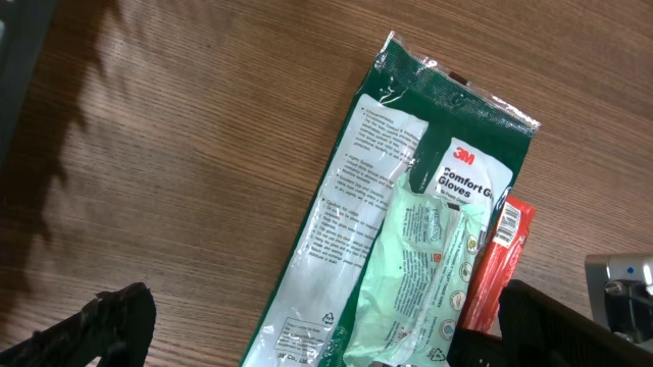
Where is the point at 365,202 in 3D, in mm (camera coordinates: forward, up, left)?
(224, -12, -25)

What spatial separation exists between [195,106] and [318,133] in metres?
0.085

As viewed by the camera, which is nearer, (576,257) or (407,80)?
(407,80)

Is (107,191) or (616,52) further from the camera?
(616,52)

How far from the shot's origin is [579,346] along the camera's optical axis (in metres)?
0.064

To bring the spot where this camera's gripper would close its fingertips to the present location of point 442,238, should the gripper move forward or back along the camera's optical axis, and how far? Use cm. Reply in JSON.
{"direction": "forward", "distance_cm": 10.9}

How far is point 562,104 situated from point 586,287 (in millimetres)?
153

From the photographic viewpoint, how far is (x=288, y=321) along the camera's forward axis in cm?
21.3

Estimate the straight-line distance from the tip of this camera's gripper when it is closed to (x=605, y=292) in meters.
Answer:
0.126

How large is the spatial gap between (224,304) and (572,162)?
0.957 ft

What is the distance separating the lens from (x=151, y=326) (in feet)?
0.297

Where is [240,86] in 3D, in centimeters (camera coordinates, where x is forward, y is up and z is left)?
(22.4, 6.7, 6.0)

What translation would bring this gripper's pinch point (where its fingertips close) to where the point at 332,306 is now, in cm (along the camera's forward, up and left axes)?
(12.7, -4.8, -0.4)

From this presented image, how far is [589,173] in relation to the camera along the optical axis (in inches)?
10.68

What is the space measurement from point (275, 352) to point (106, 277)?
0.392 ft

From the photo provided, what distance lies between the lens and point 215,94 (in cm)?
22.2

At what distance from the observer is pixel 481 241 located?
231mm

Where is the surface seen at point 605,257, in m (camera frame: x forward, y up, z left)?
(0.141, -0.031, -0.120)

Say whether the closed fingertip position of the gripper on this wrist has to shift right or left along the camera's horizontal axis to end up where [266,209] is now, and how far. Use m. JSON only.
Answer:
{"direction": "left", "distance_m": 0.041}

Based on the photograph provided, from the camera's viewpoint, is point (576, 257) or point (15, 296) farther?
point (576, 257)

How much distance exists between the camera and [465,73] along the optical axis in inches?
9.92

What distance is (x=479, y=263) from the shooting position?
0.778ft

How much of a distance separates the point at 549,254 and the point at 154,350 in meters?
0.303

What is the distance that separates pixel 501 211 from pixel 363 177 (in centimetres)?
10.7

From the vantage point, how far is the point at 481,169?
0.237 meters
